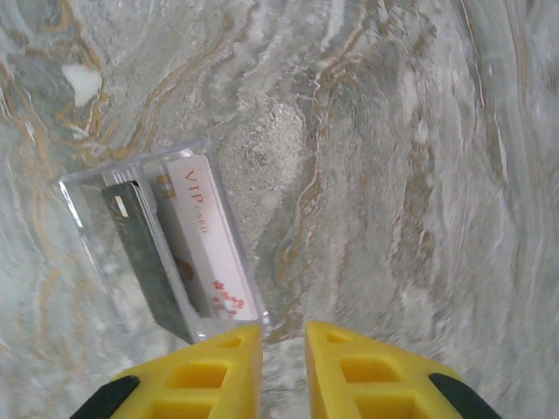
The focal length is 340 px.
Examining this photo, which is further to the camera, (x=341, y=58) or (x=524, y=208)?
(x=524, y=208)

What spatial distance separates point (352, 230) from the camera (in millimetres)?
255

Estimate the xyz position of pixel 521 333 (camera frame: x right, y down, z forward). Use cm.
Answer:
(24.1, 12.4, 33.8)

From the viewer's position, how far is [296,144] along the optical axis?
232 millimetres

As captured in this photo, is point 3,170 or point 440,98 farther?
point 440,98

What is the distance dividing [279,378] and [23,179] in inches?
8.12

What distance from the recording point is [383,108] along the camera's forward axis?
0.25m

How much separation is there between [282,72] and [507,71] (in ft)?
0.68

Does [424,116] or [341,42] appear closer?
[341,42]

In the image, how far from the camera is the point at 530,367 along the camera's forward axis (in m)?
0.35

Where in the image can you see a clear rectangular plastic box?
(88, 201)

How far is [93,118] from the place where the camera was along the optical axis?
188 millimetres

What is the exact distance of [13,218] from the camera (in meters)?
0.18

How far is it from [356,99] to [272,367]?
20.3 cm

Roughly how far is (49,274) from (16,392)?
0.226ft

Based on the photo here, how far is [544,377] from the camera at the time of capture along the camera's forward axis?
0.36m

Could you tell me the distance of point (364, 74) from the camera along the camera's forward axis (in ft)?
0.80

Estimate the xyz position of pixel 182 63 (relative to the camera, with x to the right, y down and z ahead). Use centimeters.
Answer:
(-5.8, -8.7, 20.1)
